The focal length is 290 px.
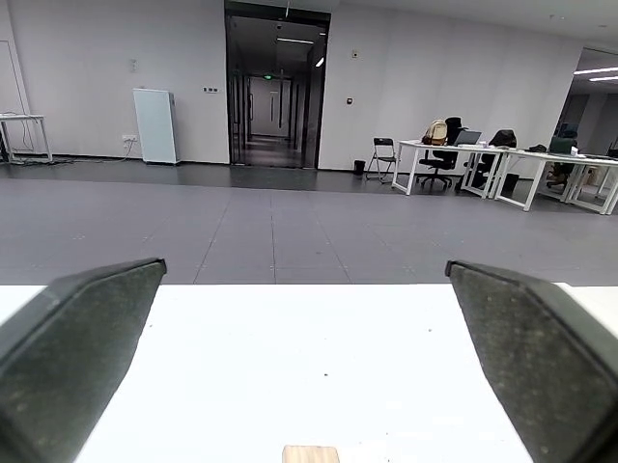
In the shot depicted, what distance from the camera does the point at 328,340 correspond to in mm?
322

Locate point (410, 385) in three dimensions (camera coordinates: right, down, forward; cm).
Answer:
(9.7, 12.9, 27.6)

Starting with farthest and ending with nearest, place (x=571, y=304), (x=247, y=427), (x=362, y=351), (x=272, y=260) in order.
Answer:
(x=272, y=260) > (x=362, y=351) > (x=247, y=427) > (x=571, y=304)

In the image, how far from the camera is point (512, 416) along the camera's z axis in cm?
7.0

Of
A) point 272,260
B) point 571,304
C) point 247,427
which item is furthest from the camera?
point 272,260

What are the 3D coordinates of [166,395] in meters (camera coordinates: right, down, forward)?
(-0.119, 0.125, 0.247)

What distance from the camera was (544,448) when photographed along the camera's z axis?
6.0 cm

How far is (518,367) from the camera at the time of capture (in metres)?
0.067

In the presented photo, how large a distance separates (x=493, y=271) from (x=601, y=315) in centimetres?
50.3

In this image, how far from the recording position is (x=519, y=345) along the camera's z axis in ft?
0.216

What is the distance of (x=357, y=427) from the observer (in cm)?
23.3

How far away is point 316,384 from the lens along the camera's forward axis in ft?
0.883

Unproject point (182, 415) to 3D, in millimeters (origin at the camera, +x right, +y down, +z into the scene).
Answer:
(-100, 133, 233)

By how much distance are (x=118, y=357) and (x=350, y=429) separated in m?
0.211

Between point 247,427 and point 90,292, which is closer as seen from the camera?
point 90,292

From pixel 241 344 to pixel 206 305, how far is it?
0.282 feet

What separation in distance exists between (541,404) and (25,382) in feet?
0.319

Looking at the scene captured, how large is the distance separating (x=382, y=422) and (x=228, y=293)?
241mm

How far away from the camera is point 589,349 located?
0.164 feet

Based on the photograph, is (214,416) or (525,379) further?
(214,416)

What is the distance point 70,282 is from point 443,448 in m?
0.266

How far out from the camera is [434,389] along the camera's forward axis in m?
0.274

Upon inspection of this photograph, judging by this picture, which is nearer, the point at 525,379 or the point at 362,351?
the point at 525,379
